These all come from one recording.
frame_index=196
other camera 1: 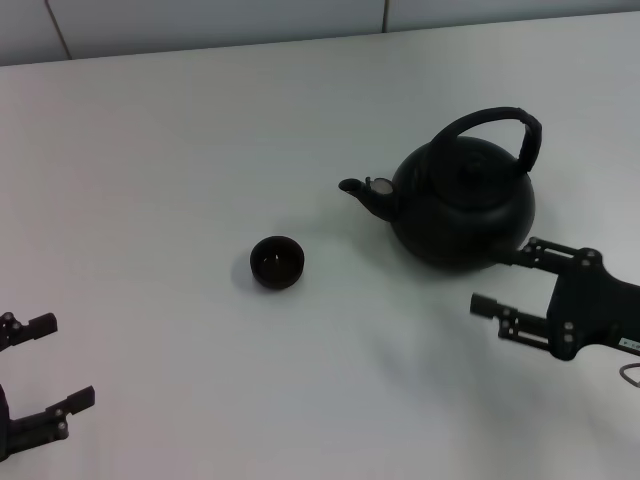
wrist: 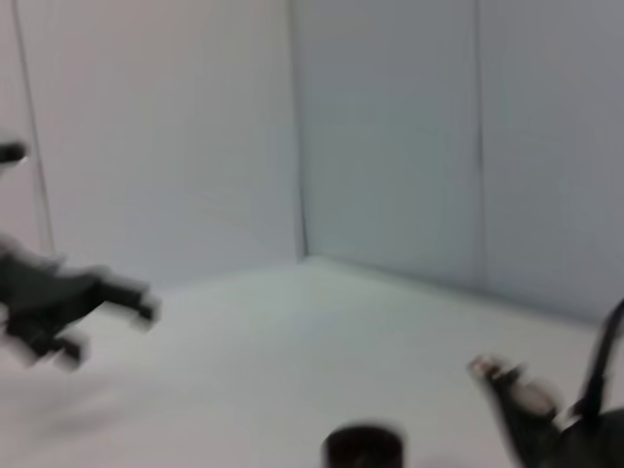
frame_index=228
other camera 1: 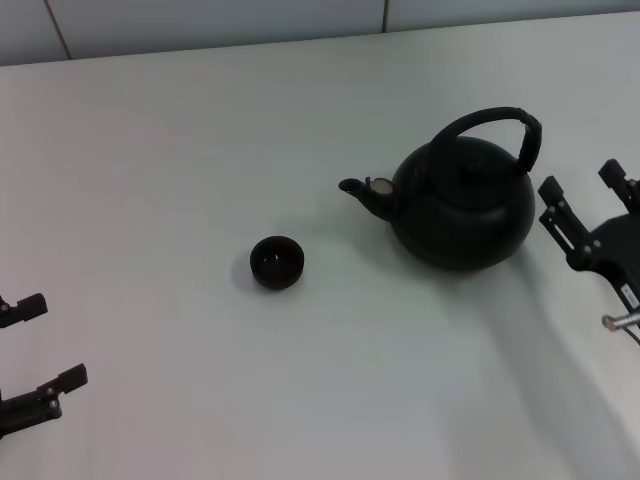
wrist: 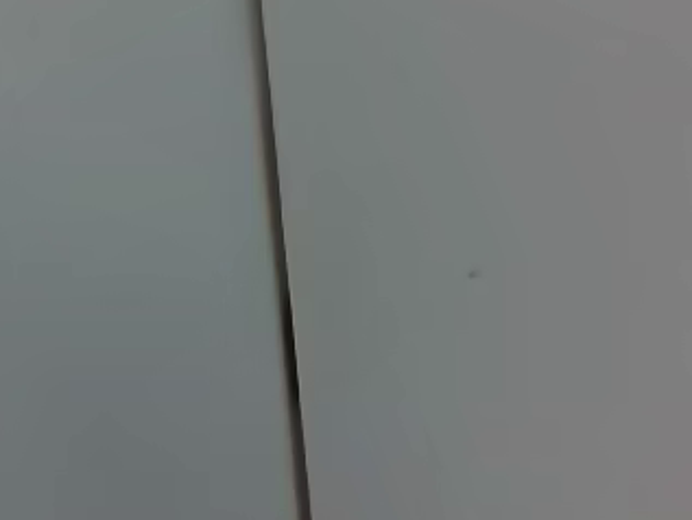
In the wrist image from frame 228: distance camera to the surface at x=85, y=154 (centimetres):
45.1
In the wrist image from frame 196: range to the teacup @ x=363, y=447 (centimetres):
36.7
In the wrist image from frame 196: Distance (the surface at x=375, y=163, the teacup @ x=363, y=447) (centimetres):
54.3
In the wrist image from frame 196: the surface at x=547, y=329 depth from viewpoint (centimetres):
62.6
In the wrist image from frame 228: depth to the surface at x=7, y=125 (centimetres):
45.4
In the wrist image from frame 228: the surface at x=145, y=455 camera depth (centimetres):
44.5
